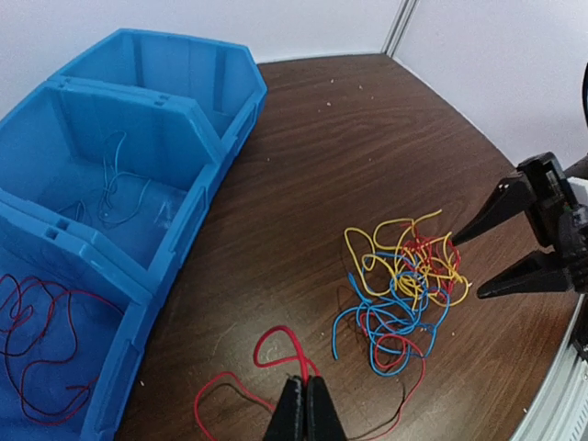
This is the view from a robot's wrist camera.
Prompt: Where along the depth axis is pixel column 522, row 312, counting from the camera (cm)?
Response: 34.6 cm.

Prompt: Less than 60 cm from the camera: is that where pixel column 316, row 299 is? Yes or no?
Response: Yes.

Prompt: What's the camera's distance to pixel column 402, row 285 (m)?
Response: 0.329 m.

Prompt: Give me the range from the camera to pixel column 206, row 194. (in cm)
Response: 28.4 cm.

